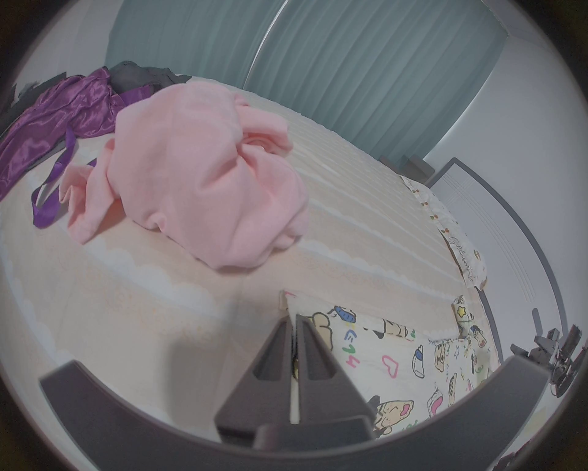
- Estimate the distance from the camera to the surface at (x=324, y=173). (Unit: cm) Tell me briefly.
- Approximately 28.8 centimeters.
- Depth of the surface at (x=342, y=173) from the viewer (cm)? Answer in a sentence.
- It's roughly 34.5 centimeters from the lens.
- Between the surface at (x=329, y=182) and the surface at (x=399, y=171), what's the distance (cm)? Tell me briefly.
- Around 125.7 centimeters.
